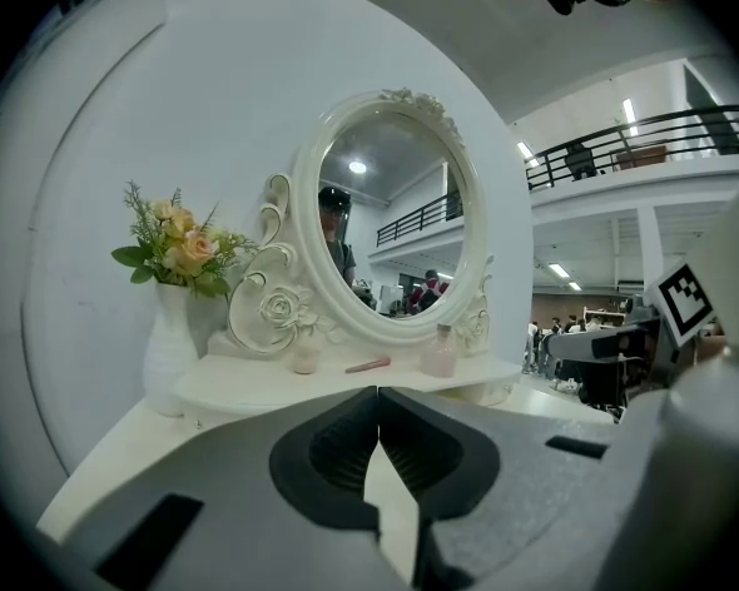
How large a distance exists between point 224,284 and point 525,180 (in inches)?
53.92

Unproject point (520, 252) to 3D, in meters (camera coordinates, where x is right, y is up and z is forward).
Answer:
(0.650, 0.189, 0.677)

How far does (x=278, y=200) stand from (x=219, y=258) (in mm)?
137

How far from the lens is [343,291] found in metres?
0.335

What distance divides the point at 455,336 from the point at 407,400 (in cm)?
44.4

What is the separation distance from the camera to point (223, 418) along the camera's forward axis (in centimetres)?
16.1

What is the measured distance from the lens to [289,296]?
0.301 m

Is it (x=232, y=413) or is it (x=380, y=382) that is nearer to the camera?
(x=232, y=413)

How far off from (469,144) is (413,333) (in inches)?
25.81

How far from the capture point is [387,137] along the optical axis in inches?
15.80

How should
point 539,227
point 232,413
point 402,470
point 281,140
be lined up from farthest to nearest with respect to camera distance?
point 539,227 > point 281,140 > point 232,413 > point 402,470

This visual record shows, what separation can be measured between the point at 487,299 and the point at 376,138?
0.552 meters

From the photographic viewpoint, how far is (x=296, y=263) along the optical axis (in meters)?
0.305

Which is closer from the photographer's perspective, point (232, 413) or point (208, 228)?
point (232, 413)

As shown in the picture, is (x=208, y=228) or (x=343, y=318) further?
(x=343, y=318)

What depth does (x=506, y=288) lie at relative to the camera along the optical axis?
0.604 meters

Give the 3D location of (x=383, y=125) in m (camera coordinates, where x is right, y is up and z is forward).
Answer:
(0.036, 0.438, 0.391)

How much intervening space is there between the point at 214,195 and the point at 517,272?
973 millimetres

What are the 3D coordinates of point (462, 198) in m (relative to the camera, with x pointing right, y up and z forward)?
(0.294, 0.309, 0.524)

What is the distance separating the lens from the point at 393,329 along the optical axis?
380 millimetres

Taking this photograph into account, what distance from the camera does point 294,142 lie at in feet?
0.951

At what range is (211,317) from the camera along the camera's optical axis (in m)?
0.260

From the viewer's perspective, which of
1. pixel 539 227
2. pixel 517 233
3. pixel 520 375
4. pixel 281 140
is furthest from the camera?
pixel 539 227
